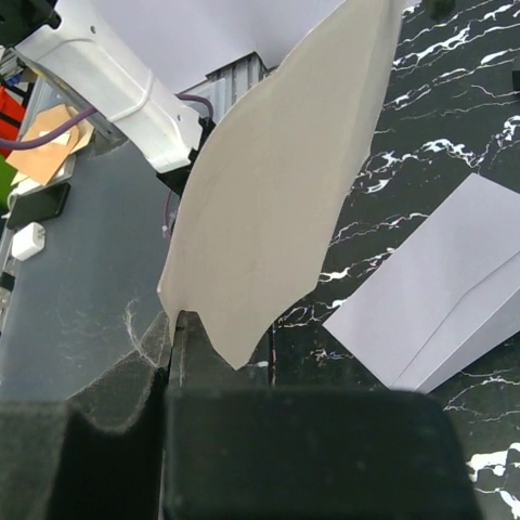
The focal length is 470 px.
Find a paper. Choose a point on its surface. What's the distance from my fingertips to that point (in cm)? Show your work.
Where the fingertips would meet: pixel (176, 320), depth ≈ 14.9 cm
Paper: pixel (459, 287), depth ≈ 43.7 cm
Ahead = object depth - fingertip depth = 43.7 - 14.9 = 28.8 cm
Right of the fingertips ≈ 25.0 cm
Down from the fingertips ≈ 0.4 cm
Straight-line distance = √(ahead² + right² + down²) = √(28.8² + 25.0² + 0.4²) = 38.1 cm
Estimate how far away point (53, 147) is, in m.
0.94
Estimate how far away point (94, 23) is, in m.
0.40
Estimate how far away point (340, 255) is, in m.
0.52
